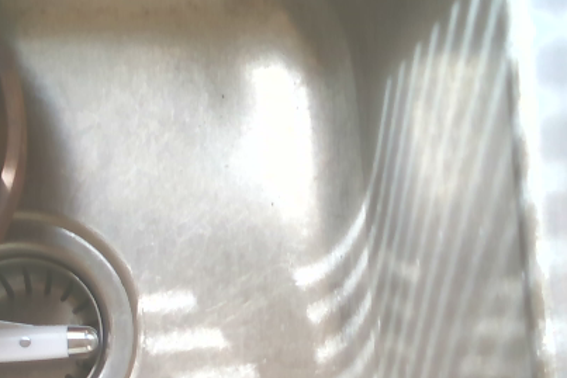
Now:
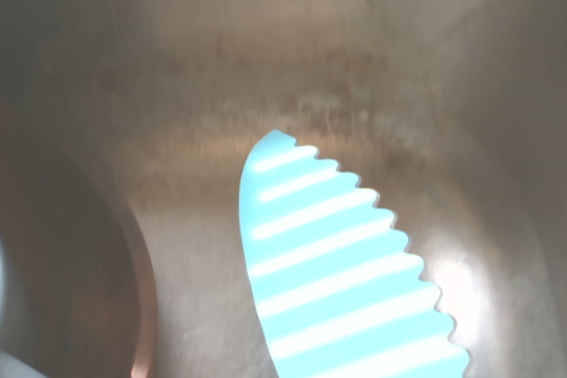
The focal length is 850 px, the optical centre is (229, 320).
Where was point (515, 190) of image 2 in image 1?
[346, 18]
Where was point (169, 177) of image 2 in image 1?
[49, 9]
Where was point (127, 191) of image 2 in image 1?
[12, 22]
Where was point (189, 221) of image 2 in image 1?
[67, 49]
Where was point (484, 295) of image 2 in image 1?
[317, 113]
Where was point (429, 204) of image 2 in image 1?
[274, 32]
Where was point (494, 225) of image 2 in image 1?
[328, 50]
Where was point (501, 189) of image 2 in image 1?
[336, 17]
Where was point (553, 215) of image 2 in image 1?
[367, 40]
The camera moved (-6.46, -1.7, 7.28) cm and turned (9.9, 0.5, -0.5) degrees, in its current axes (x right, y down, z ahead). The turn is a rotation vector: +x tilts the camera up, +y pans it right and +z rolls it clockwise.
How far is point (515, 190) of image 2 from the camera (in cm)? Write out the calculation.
Match in image 1: (346, 18)
Lens distortion: small
Corrected for the turn = (346, 18) rotated by (-9.9, -0.5, 0.5) degrees = (335, 176)
Disparity in x = 335 - 515 = -180 px
Pixels from centre = 335 - 229 = 106 px
Depth = (focal length * move right - pixels from centre * move ahead) / disparity = (850 * (-6.46) - 106 * 7.28) / (-180) = (-5491 - 771.68) / (-180) = -6262.68 / (-180) = 34.8 cm
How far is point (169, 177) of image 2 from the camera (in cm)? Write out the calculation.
Match in image 1: (49, 9)
Lens distortion: small
Corrected for the turn = (49, 9) rotated by (-9.9, -0.5, 0.5) degrees = (52, 165)
Disparity in x = 52 - 169 = -117 px
Pixels from centre = 52 - 229 = -177 px
Depth = (focal length * move right - pixels from centre * move ahead) / disparity = (850 * (-6.46) - (-177) * 7.28) / (-117) = (-5491 - (-1288.56)) / (-117) = -4202.44 / (-117) = 35.9 cm
